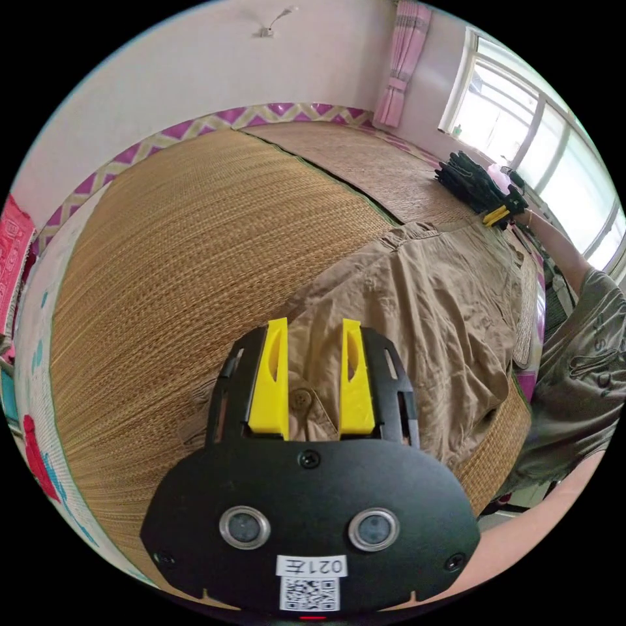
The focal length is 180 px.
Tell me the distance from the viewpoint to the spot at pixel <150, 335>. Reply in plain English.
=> The distance between the lens and the spot at pixel <150, 335> is 8.8 inches.
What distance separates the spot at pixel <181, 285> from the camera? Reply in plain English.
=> The spot at pixel <181, 285> is at a depth of 10.6 inches.
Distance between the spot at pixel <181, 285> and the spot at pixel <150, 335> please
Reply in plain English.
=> Going straight from the spot at pixel <181, 285> to the spot at pixel <150, 335> covers 4.0 inches.
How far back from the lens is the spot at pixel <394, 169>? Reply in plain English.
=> The range from the camera to the spot at pixel <394, 169> is 26.4 inches.
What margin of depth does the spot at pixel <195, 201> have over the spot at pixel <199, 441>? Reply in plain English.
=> Depth-wise, the spot at pixel <195, 201> exceeds the spot at pixel <199, 441> by 8.3 inches.
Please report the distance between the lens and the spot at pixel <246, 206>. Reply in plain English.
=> From the lens, the spot at pixel <246, 206> is about 14.9 inches away.
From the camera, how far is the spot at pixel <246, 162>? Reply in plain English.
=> In camera coordinates, the spot at pixel <246, 162> has a depth of 20.7 inches.
